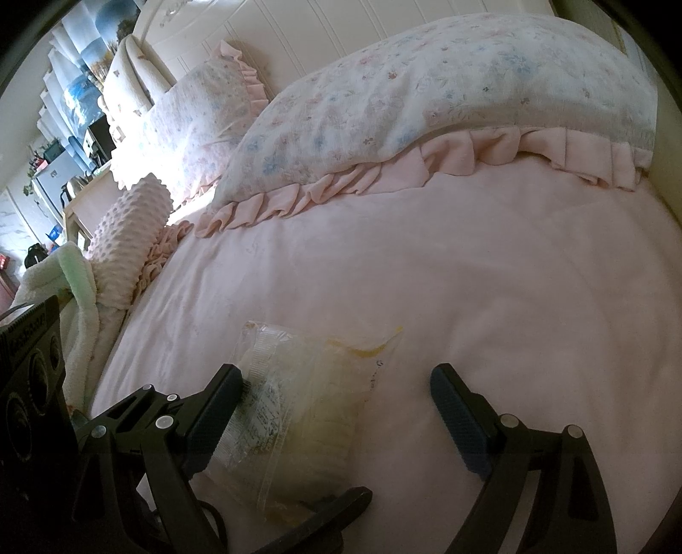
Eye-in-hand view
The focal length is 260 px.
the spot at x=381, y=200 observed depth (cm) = 20.4
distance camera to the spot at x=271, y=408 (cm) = 9.3
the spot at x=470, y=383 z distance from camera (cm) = 9.1
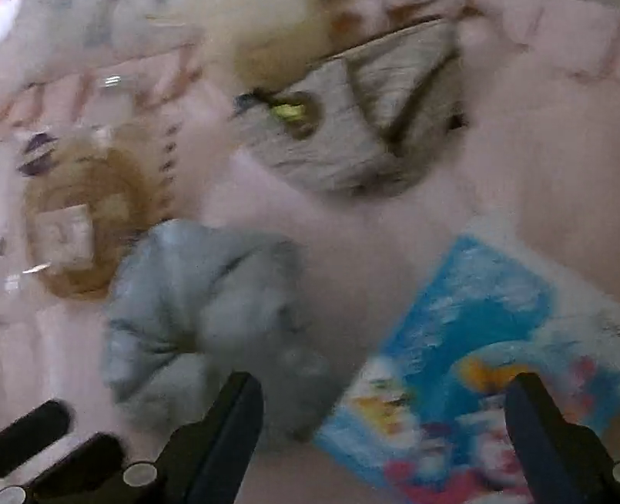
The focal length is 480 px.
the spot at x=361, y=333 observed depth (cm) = 22.0
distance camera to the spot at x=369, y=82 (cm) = 22.8
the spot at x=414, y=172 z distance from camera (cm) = 23.6
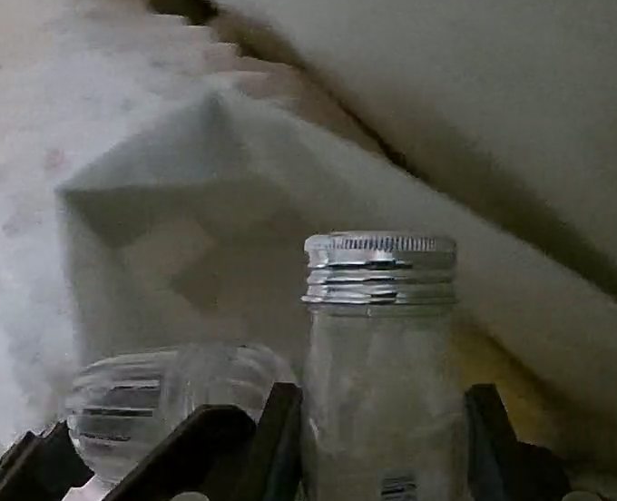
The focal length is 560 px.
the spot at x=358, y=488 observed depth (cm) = 10.1
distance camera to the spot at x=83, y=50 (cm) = 39.4
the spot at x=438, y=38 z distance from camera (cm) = 17.9
